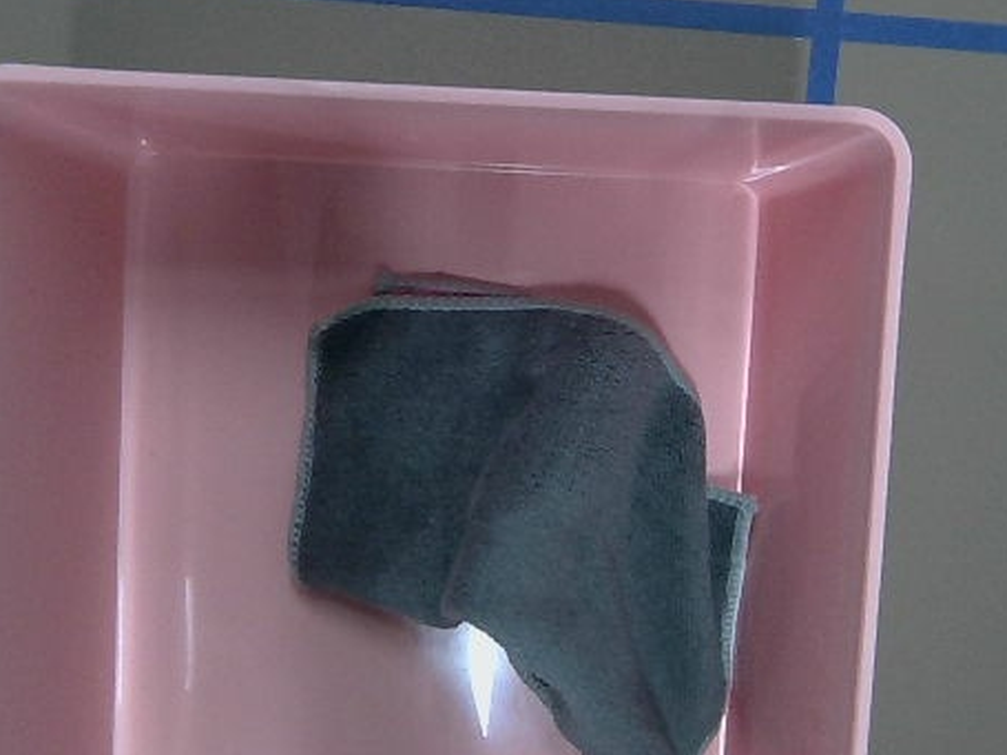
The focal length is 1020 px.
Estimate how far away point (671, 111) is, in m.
0.26
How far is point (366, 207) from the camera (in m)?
0.36
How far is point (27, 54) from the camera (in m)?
0.36
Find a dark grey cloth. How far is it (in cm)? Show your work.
Location: (505, 443)
Endpoints: (314, 334), (729, 651)
Span in the image = √((729 − 314)² + (651 − 334)²) = 522 px
Real span ≈ 19.0 cm
Distance from the camera = focal length × real span / span in the image = 1020 × 19.0 / 522 = 37.1 cm
